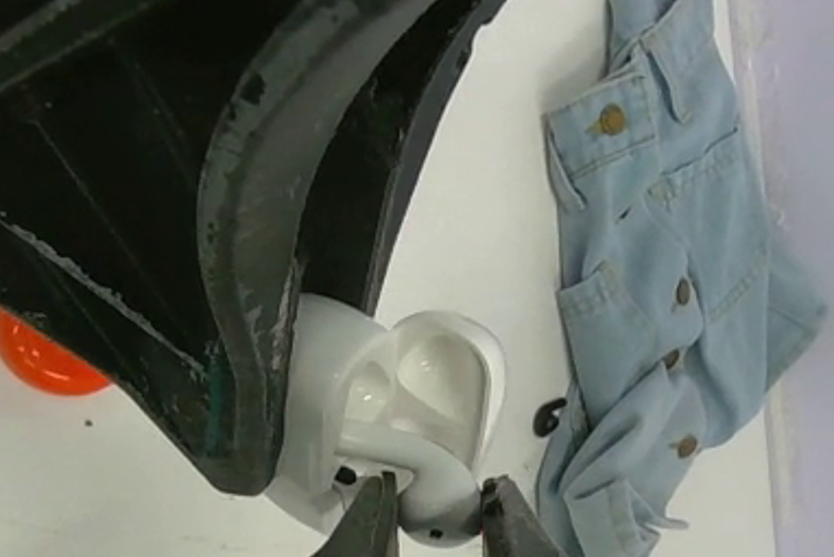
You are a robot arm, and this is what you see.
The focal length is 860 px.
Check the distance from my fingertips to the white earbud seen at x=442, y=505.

10 millimeters.

